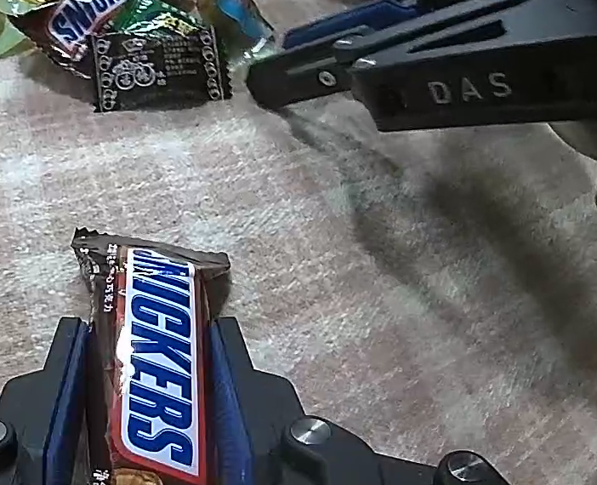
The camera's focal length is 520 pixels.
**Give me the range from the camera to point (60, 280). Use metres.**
0.127 m

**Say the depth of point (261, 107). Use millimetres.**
188 mm

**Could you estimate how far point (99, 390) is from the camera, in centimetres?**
9.9 cm

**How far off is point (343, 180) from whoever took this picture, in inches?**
7.0 in

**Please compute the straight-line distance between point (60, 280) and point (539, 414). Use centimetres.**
15.2 cm

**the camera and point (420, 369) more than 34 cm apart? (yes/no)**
No

